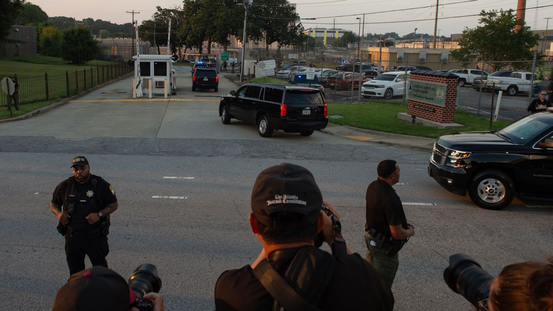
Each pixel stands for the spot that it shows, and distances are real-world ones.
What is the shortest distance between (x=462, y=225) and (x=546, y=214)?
190cm

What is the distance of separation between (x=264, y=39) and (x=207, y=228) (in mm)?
69046

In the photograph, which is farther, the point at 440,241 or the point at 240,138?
the point at 240,138

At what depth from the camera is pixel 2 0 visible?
41719 millimetres

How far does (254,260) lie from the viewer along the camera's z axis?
19.5 feet

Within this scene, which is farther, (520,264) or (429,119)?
(429,119)

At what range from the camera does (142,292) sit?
2.56m

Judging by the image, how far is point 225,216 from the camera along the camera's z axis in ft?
25.9

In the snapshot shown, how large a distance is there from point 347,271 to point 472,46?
41.4 meters

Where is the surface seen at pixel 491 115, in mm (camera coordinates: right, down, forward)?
(6796, -1250, 15414)

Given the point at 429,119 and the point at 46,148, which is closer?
the point at 46,148

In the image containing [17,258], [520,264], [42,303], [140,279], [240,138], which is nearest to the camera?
[520,264]

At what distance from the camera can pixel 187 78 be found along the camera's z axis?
4722 centimetres

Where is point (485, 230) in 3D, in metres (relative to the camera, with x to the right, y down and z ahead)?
(3.23, 1.16, 7.53)

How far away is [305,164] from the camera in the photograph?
1189cm

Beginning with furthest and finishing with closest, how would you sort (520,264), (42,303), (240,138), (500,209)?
(240,138) > (500,209) > (42,303) > (520,264)

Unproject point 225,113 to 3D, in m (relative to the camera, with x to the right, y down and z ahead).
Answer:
(-1.91, -1.57, 18.33)

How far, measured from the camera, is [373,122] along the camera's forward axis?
1881 centimetres

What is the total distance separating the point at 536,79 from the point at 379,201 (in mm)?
29365

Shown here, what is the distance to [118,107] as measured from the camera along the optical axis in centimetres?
2291

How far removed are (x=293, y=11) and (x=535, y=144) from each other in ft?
221

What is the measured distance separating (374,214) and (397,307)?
1138mm

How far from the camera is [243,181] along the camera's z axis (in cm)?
1020
